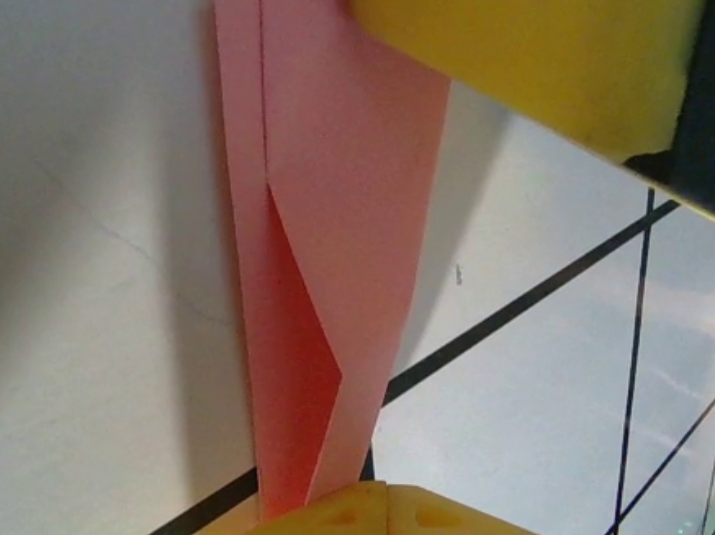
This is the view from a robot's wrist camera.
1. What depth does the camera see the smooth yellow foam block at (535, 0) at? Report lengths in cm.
I'd estimate 5.9 centimeters.
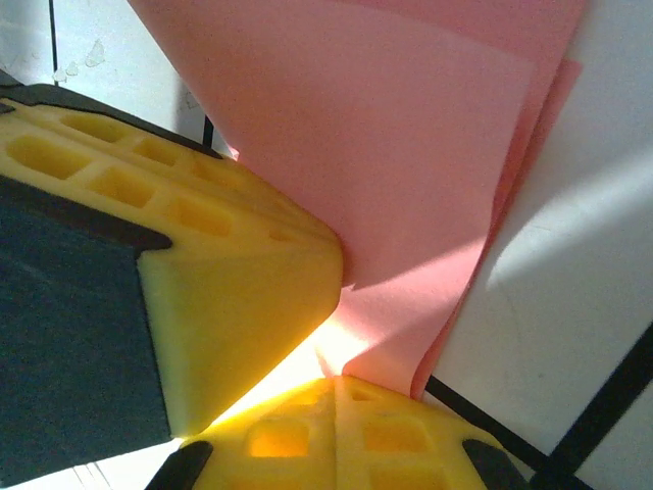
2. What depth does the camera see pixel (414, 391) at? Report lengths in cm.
I'd estimate 7.9 centimeters.
